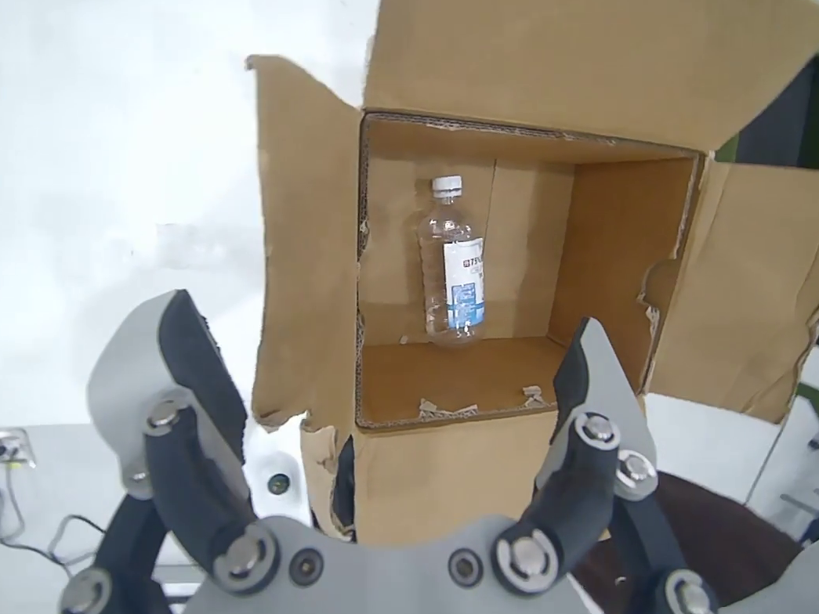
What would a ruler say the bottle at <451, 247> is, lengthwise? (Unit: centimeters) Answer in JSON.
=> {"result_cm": 18}
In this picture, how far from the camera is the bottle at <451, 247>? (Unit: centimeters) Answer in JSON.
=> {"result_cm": 37}
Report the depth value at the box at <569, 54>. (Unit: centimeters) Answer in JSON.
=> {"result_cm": 21}
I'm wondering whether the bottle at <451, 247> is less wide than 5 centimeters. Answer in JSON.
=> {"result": false}
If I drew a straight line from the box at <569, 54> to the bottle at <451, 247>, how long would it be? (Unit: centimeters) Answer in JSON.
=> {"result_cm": 19}
